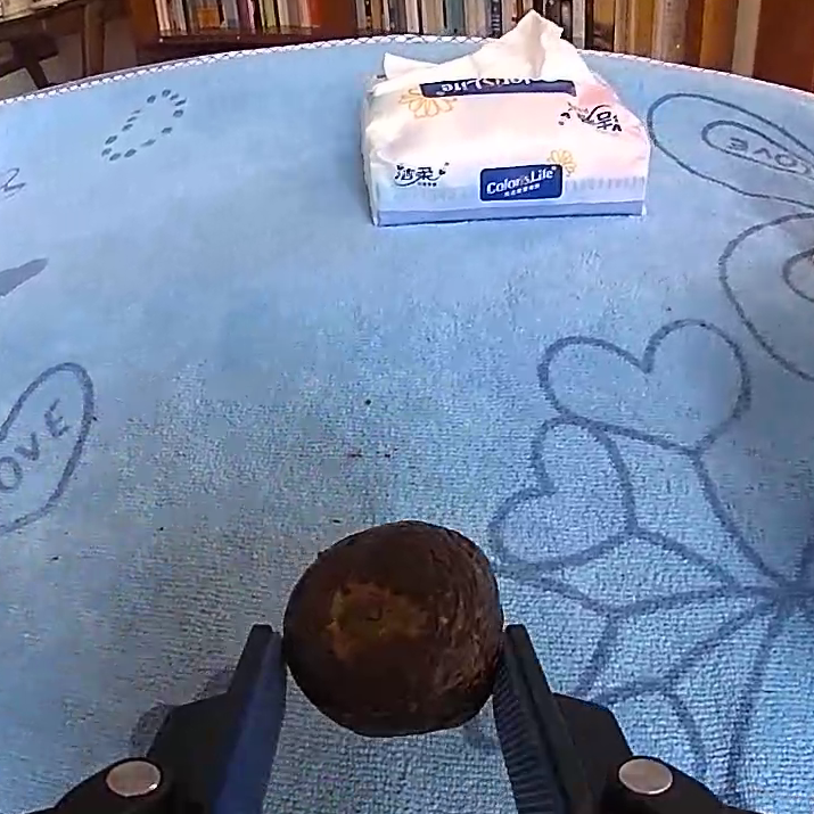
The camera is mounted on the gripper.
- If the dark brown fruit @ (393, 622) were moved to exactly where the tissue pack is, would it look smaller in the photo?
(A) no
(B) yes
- B
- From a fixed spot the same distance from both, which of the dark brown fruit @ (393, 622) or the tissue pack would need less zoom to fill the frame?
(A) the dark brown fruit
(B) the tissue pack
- B
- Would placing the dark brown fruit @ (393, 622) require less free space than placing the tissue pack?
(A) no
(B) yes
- B
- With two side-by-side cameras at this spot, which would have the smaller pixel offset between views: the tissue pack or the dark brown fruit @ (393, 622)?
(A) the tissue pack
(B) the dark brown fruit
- A
